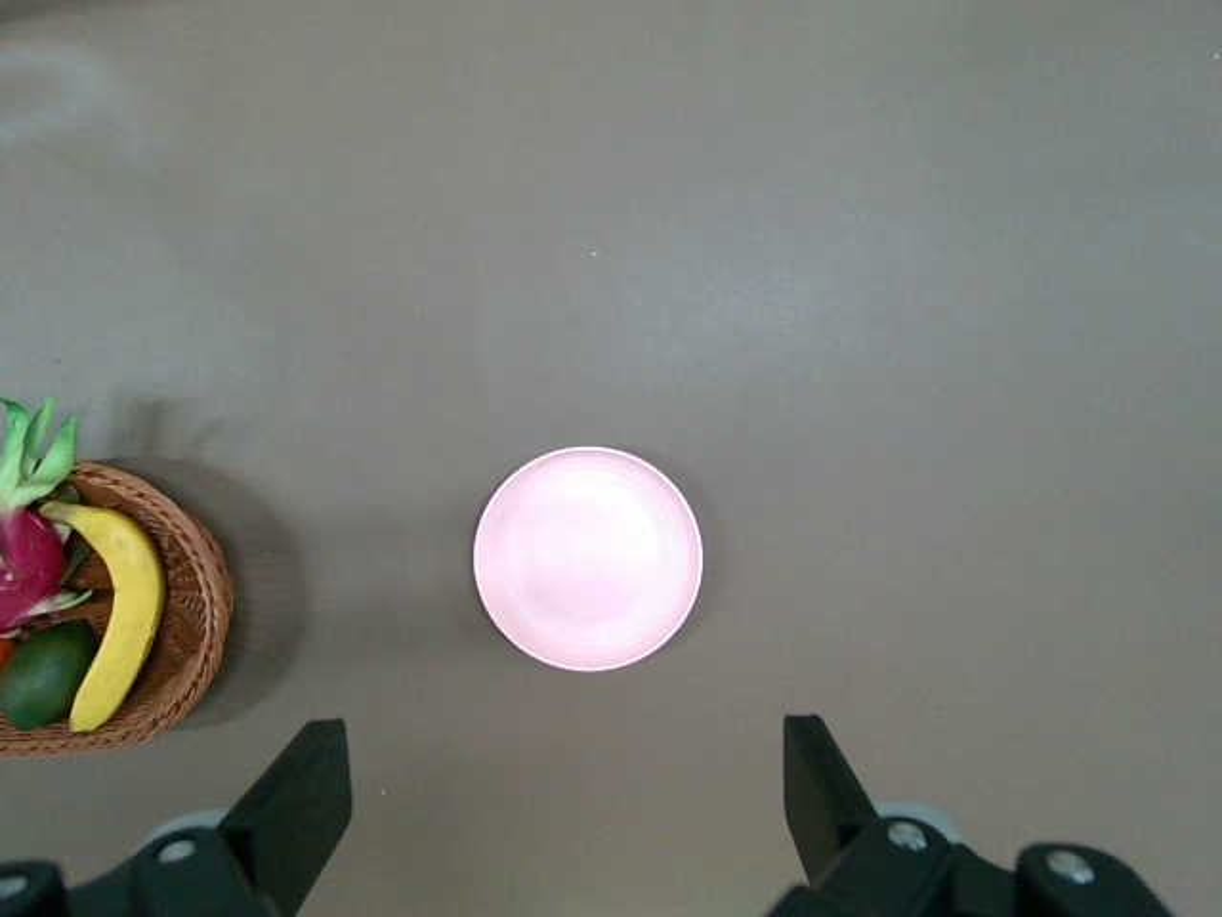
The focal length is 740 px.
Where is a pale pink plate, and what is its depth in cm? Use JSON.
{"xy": [589, 560], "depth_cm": 65.8}
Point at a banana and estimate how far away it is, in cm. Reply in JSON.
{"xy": [119, 614], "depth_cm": 60.6}
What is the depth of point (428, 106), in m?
0.635
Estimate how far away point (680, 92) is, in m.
0.632
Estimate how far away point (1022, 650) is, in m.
0.671
